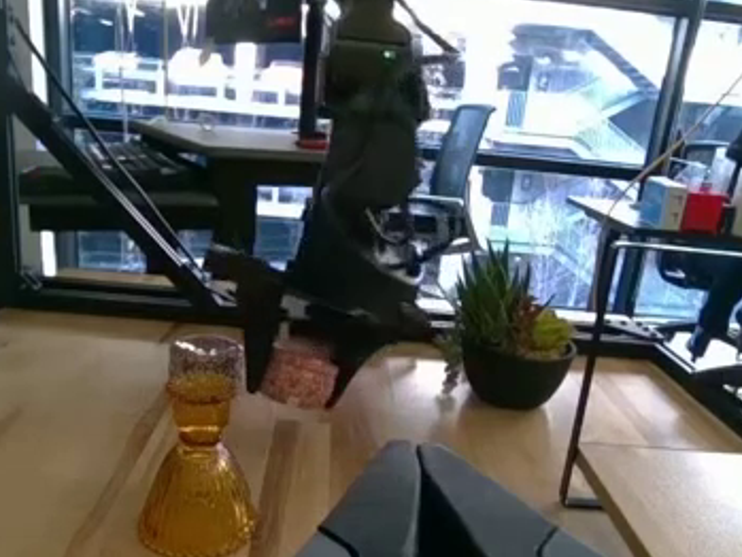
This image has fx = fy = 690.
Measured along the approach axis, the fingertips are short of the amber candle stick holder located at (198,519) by 23.1 cm.
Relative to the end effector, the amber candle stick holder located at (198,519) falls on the left.
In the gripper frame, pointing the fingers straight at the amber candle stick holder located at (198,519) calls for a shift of 10.0 cm left and 16.8 cm down.
